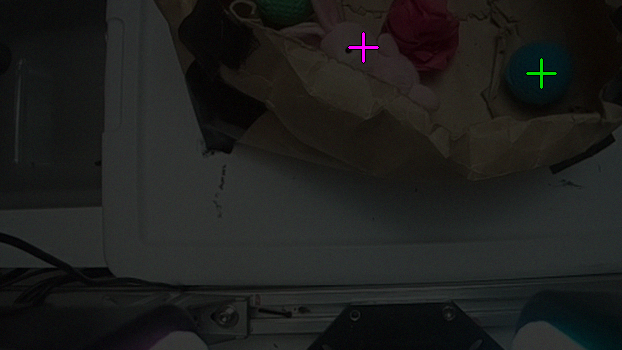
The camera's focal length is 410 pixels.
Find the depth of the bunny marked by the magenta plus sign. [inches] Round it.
~10 in
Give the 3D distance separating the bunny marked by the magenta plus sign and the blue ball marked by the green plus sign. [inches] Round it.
~4 in
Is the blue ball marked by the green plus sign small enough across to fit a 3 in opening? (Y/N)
Y
